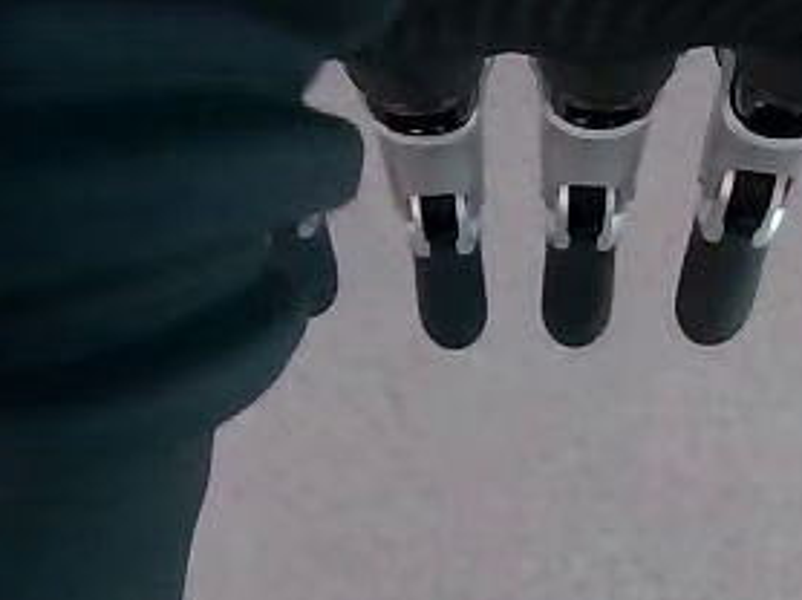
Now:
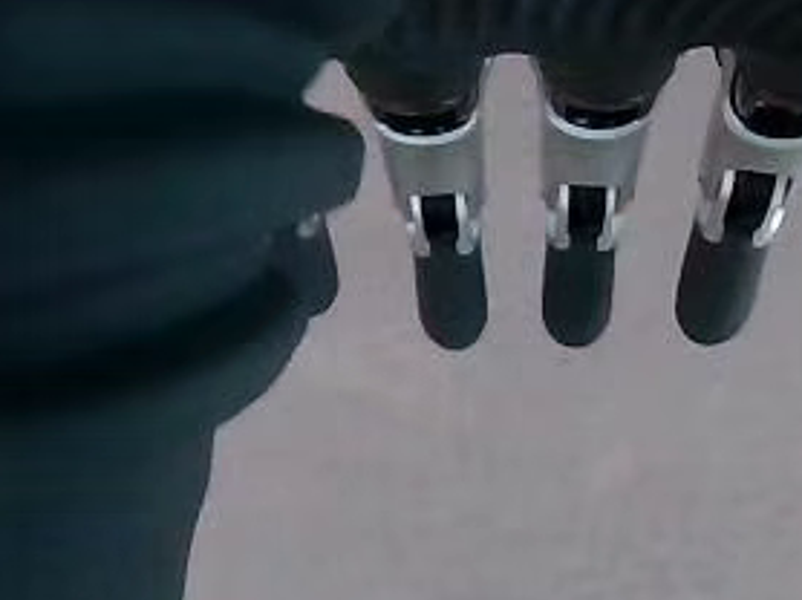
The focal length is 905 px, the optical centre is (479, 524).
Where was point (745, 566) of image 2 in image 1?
[688, 556]
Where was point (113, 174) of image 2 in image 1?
on the gripper
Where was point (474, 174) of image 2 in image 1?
on the gripper
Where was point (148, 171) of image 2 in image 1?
on the gripper
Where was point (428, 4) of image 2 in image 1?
on the gripper
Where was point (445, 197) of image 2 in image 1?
on the gripper
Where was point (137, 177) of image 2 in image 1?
on the gripper
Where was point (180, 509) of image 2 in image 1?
on the gripper
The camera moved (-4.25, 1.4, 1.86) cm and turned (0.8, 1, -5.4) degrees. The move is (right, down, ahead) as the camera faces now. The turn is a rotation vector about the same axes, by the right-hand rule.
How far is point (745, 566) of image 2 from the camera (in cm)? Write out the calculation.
Same point in image 1: (688, 556)
Lens distortion: small
Without the rotation = (688, 556) rotated by (-0.8, -1, 5.4) degrees = (667, 587)
Disparity in x = 667 - 745 = -78 px
Pixels from centre = 667 - 479 = 188 px
Depth = (focal length * move right - pixels from centre * move ahead) / disparity = (905 * (-4.25) - 188 * 1.86) / (-78) = (-3846.25 - 349.68) / (-78) = -4195.93 / (-78) = 53.8 cm
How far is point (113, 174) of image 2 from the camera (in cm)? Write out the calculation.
Same point in image 1: it moves with the camera, so can't triangulate
Depth by eye: about 6.0 cm
